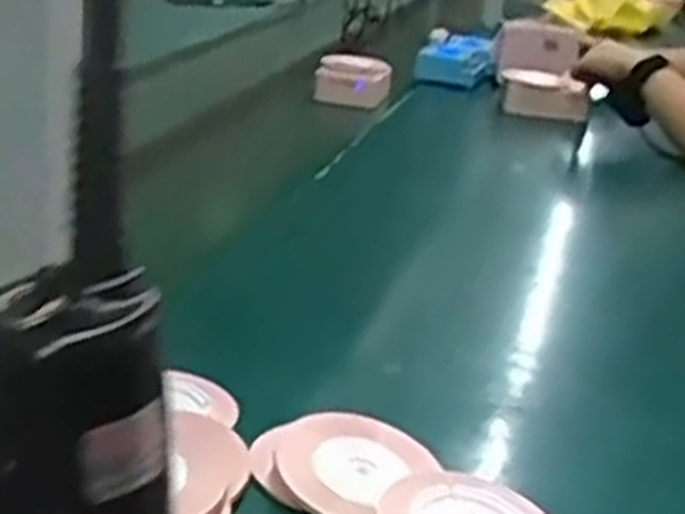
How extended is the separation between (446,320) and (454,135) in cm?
24.0

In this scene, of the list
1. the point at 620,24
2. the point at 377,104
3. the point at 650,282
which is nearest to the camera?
the point at 650,282

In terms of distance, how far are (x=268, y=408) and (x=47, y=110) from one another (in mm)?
978

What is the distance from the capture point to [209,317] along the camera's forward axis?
147.9 centimetres

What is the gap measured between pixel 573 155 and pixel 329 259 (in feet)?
1.16

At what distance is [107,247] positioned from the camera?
0.727ft

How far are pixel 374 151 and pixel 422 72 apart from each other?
329 millimetres

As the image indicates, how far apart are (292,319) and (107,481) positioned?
1.22m

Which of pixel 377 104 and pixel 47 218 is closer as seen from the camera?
pixel 47 218

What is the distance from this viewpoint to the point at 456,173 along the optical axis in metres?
1.39

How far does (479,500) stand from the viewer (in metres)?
0.62

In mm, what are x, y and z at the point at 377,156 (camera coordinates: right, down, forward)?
(41, -119, 1369)

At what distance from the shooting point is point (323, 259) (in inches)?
54.84

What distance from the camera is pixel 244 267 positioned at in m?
1.44

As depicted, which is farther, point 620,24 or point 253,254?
point 620,24

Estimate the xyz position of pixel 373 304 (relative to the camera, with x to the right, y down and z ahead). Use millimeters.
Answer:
(38, 59, 1395)

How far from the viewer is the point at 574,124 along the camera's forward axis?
4.970 ft

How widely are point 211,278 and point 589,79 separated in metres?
0.56

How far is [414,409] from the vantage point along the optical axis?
56.62 inches

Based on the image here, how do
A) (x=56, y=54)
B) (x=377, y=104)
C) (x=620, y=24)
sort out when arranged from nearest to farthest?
(x=56, y=54)
(x=377, y=104)
(x=620, y=24)

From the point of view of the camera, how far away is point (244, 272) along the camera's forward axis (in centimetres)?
143.8

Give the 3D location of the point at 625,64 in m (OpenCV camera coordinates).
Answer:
(0.361, -0.244, 1.495)

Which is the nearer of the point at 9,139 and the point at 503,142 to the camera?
the point at 9,139
